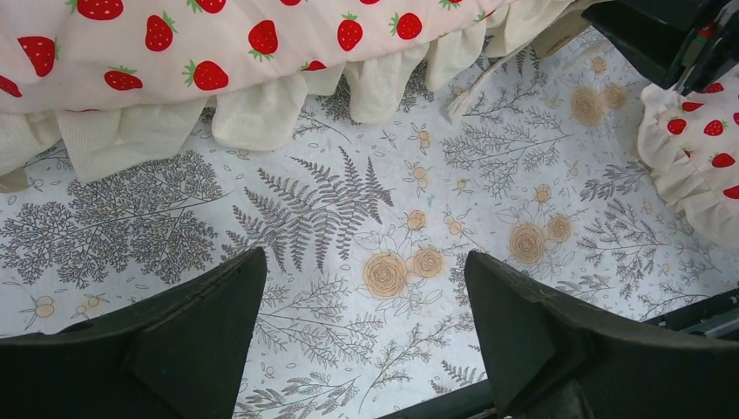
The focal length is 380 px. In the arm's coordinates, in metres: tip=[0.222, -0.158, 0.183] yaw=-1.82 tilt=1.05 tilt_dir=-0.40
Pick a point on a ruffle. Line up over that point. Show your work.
Ruffle: at (686, 192)
Going straight down, the gripper lands at: (318, 268)
Offset right in the image ≈ 0.388 m
Offset up in the image ≈ 0.081 m
Image right, in the arm's axes = (cos(yaw), sin(yaw)) = (cos(-1.82), sin(-1.82)) = (-0.247, -0.969)
Image up, in the arm's axes = (-sin(yaw), cos(yaw)) = (0.969, -0.247)
Move = offset right * image right + offset up * image up = 0.388 * (-0.247, -0.969) + 0.081 * (0.969, -0.247) = (-0.017, -0.396) m
Goal = tip + move = (0.222, -0.158) + (-0.017, -0.396) = (0.205, -0.554) m
Length of the move = sqrt((-0.017)^2 + (-0.396)^2) = 0.396 m
Lined up to begin with (within 0.02 m)? 0.396 >= 0.02, so no
